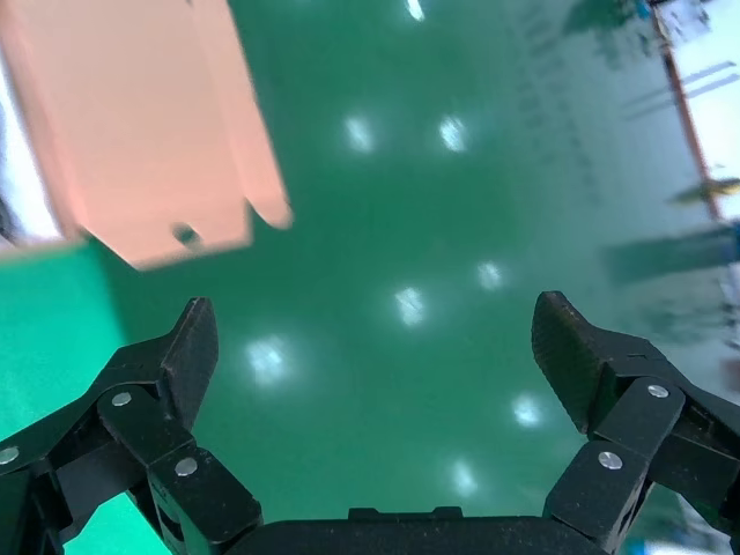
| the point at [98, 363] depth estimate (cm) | 45.3 |
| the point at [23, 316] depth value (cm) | 41.8 |
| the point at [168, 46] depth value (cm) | 49.7 |
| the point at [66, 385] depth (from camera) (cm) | 42.9 |
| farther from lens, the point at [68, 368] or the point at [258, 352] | point at [258, 352] |
